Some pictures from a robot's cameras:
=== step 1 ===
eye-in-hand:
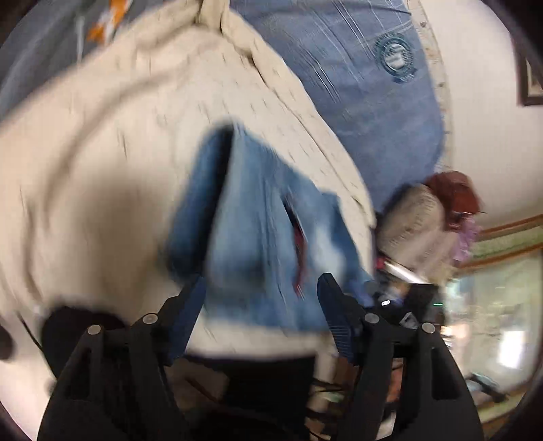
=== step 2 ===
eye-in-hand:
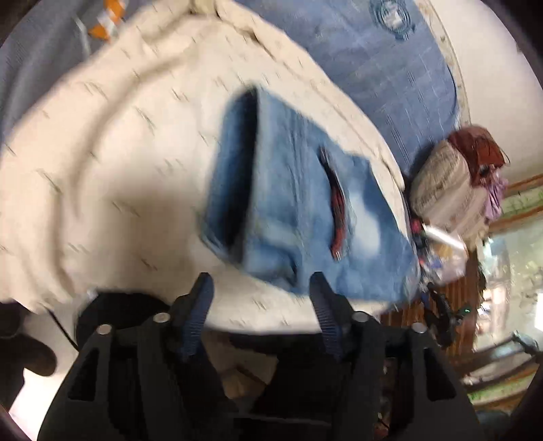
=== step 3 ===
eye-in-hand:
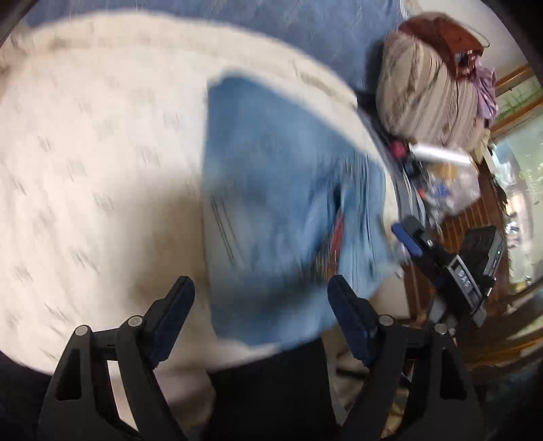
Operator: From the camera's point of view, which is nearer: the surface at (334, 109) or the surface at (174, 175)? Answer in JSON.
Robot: {"estimate": "surface at (174, 175)"}
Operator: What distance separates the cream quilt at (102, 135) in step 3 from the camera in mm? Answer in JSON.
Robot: {"estimate_mm": 139}
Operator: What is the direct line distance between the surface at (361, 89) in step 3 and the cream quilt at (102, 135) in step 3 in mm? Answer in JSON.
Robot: {"estimate_mm": 654}
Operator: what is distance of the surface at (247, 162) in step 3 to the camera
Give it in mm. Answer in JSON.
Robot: {"estimate_mm": 171}
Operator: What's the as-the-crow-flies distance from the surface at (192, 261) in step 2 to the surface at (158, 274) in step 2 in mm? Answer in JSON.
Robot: {"estimate_mm": 31}
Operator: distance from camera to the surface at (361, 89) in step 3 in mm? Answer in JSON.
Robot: {"estimate_mm": 488}
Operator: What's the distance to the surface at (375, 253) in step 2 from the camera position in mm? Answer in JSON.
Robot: {"estimate_mm": 346}
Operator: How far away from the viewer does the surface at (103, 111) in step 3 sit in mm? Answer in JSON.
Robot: {"estimate_mm": 144}
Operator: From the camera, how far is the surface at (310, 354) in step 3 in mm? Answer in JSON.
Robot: {"estimate_mm": 217}
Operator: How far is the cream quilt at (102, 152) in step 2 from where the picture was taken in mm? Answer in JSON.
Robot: {"estimate_mm": 124}
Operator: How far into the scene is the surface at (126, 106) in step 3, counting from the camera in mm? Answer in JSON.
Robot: {"estimate_mm": 159}
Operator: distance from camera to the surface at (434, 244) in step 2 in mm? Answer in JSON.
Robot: {"estimate_mm": 667}
